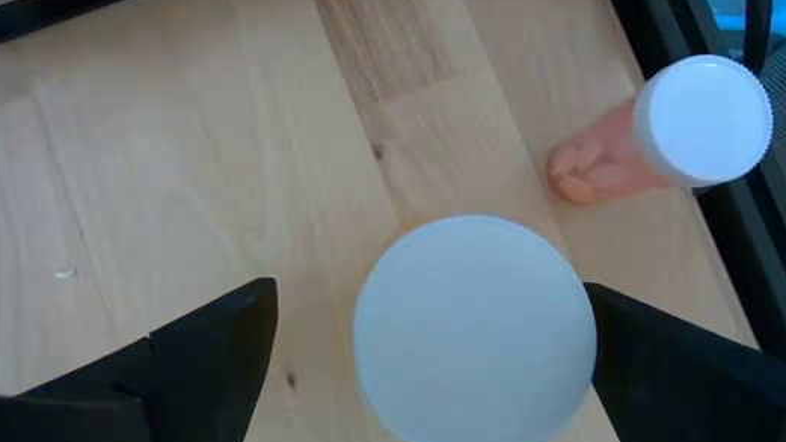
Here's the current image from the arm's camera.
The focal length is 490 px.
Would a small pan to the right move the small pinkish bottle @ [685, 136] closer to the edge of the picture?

no

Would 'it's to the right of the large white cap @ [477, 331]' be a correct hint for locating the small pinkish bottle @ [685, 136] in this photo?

yes

